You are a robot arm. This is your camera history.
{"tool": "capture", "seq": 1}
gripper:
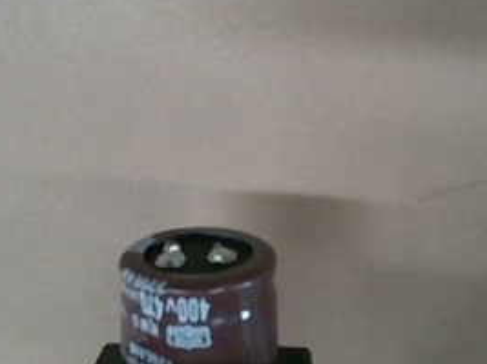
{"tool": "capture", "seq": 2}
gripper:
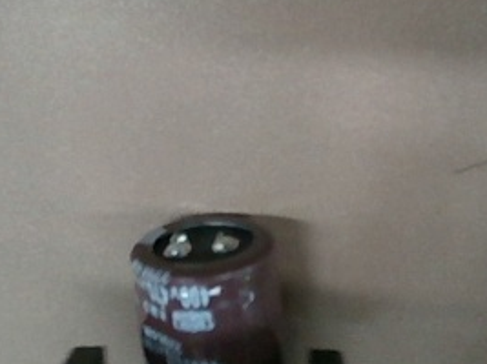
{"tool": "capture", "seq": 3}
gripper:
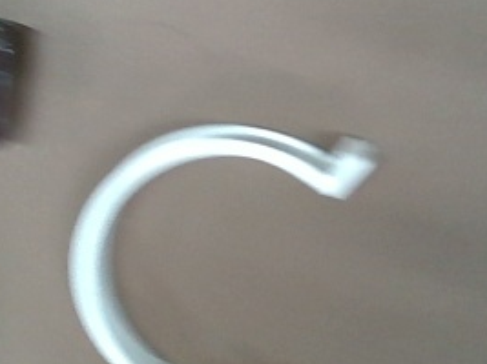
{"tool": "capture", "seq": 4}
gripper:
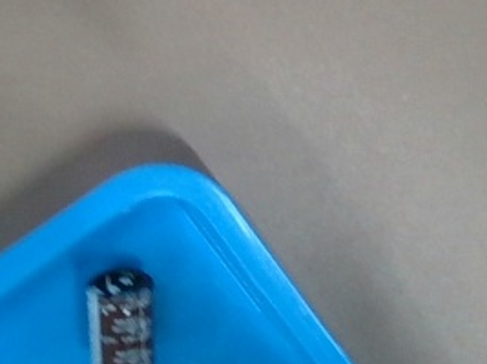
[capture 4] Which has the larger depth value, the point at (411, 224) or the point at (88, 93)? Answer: the point at (411, 224)
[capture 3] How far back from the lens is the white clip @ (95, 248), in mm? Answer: 377mm
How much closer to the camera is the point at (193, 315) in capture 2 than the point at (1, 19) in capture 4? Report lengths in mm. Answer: 156mm
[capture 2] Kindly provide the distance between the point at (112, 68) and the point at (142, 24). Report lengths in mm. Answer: 12mm
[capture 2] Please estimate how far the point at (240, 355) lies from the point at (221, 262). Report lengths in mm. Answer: 19mm
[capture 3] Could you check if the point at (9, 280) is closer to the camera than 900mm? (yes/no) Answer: yes
